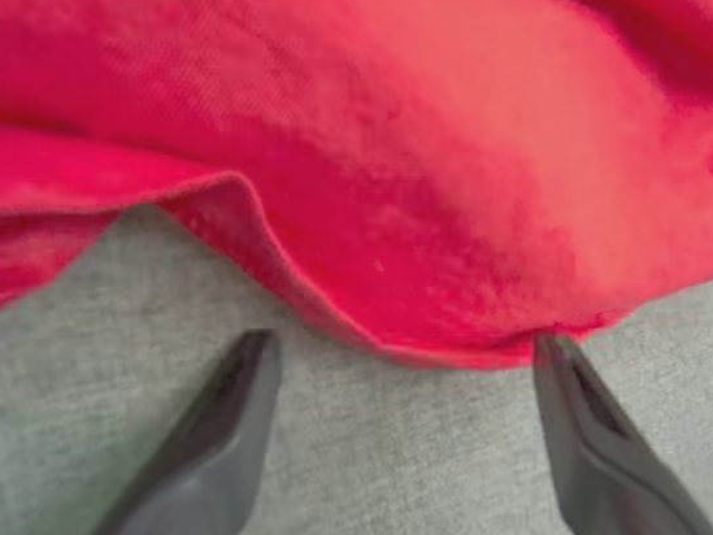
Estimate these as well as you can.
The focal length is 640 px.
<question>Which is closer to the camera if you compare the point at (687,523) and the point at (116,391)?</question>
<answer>point at (687,523)</answer>
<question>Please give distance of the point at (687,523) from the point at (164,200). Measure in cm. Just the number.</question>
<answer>8.1</answer>
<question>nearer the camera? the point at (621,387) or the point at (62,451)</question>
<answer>point at (62,451)</answer>
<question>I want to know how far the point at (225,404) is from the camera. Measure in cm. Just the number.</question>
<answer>8.7</answer>
